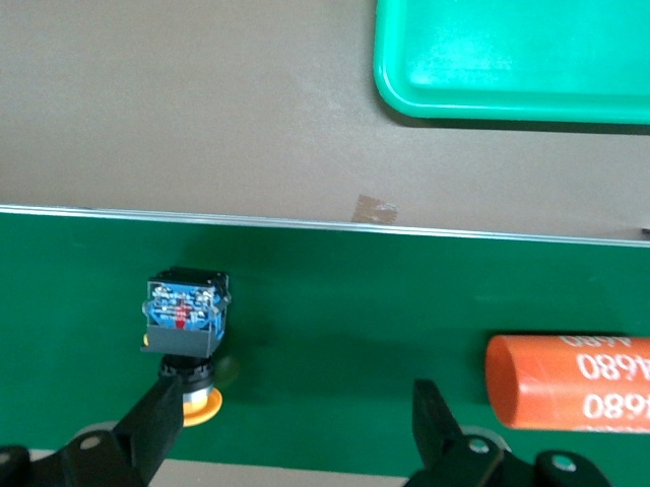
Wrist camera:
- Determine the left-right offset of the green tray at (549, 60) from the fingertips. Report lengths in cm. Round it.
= 16 right
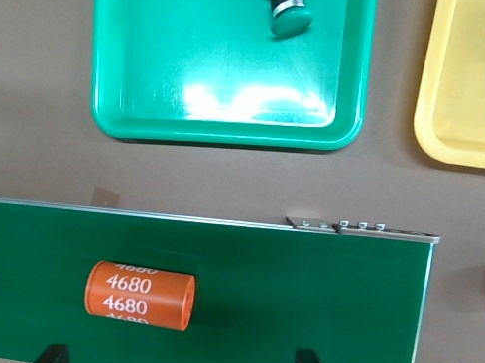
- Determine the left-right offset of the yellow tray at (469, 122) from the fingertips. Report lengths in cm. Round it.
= 25 right
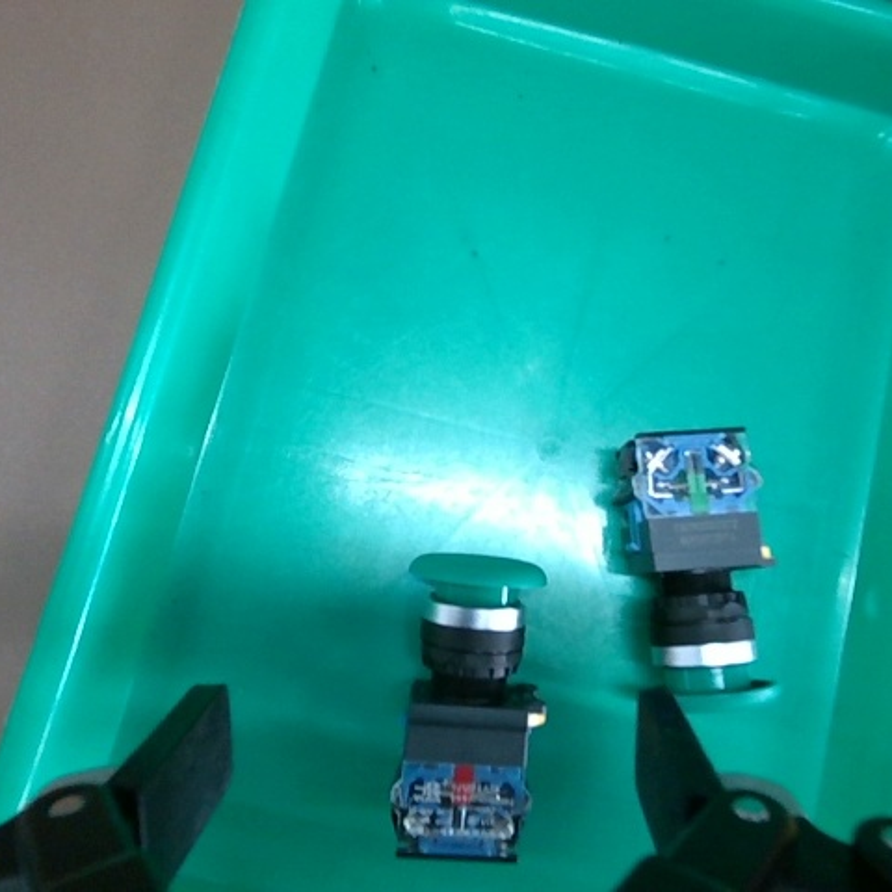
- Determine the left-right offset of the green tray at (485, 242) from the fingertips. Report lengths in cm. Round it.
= 1 right
